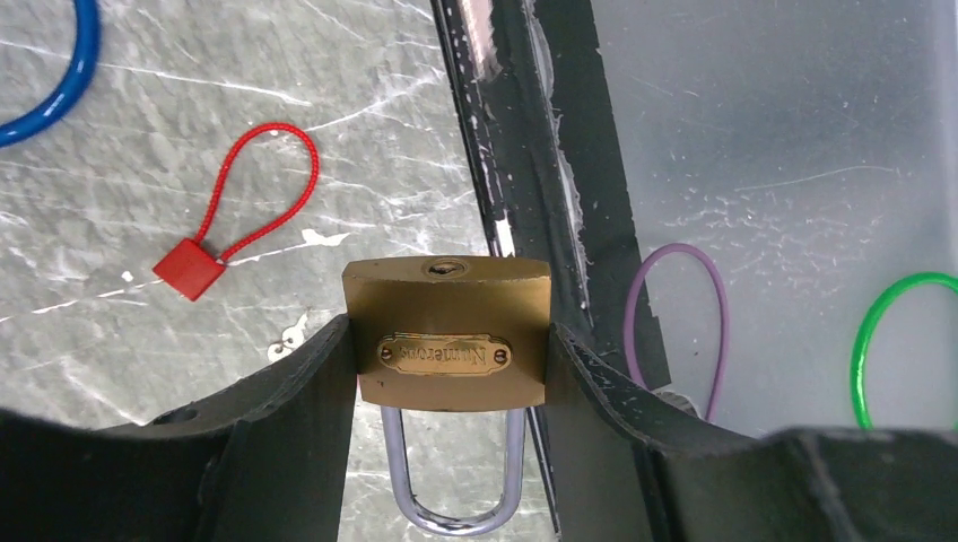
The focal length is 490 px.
Query: Using the camera axes x right, y down, z forward, what are the x, y, z coordinates of the brass padlock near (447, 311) in millimeters?
Result: -8, 10, 130
